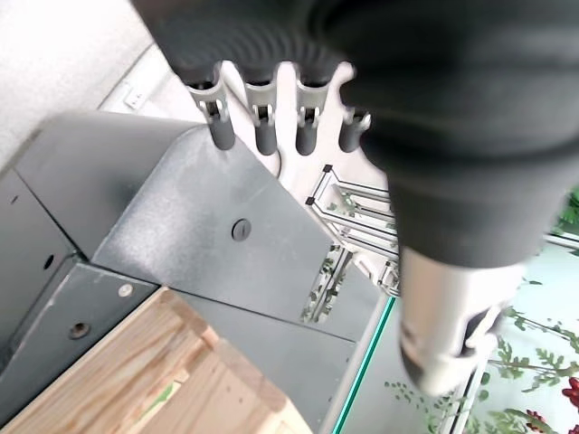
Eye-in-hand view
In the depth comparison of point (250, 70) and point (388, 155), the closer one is point (388, 155).
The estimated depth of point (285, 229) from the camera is 32.6cm.
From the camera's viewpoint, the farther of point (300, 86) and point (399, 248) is point (300, 86).
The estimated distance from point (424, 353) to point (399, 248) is 3.4cm.
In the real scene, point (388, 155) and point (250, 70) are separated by 7.7cm, point to point.
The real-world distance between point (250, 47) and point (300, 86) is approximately 6.8cm.
